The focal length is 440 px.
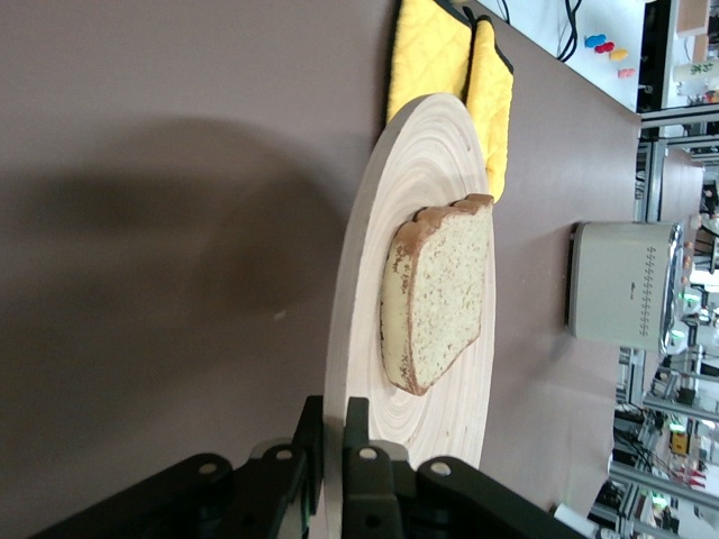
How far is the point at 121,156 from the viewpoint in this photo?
9.19 inches

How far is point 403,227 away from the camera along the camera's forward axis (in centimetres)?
20.9

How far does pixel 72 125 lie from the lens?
0.215 m

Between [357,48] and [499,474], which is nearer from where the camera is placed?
[357,48]

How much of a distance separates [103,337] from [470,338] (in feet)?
0.677

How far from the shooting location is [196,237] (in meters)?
0.270

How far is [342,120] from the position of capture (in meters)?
0.358

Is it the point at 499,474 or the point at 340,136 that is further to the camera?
the point at 499,474

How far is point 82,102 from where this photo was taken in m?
0.218

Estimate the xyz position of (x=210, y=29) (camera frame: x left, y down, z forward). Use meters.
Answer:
(0.094, -0.150, 0.265)

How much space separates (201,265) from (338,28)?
0.221 metres

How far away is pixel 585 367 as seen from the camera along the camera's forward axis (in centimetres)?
110.5

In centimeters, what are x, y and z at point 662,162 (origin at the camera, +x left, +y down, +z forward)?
(-128.4, -48.2, 185.2)

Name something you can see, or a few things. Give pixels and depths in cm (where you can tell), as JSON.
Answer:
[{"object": "toast", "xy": [443, 293], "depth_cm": 22.3}, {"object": "plate", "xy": [371, 258]}]

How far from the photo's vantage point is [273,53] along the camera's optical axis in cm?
30.2

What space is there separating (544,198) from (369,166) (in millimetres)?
675

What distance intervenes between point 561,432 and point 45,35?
108.4cm

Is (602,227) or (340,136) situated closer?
(340,136)
